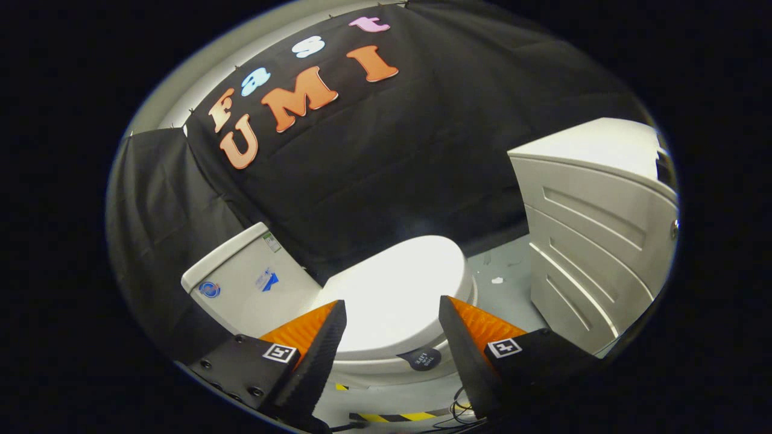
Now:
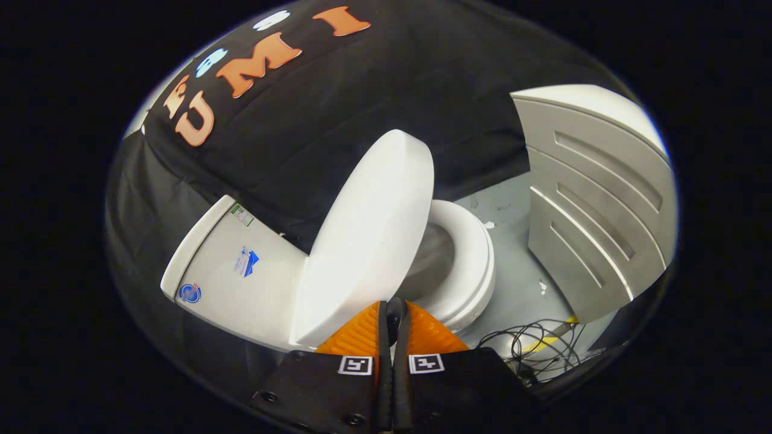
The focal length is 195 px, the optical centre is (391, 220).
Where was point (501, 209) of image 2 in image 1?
[511, 265]
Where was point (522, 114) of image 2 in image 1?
[516, 172]
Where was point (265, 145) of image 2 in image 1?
[299, 184]
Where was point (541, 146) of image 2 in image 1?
[534, 203]
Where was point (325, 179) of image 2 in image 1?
[350, 225]
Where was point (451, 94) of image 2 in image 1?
[471, 152]
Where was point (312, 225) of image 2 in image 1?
[332, 266]
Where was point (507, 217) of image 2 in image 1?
[516, 273]
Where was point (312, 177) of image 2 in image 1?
[338, 221]
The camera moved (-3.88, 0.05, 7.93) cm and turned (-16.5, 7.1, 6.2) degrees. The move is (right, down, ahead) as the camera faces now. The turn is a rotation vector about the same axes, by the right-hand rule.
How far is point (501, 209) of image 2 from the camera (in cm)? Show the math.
In image 1: (511, 265)
Lens distortion: too large to triangulate
Depth ≈ 104.9 cm
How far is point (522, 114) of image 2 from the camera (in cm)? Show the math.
In image 1: (516, 172)
Lens distortion: too large to triangulate
Depth ≈ 26.1 cm
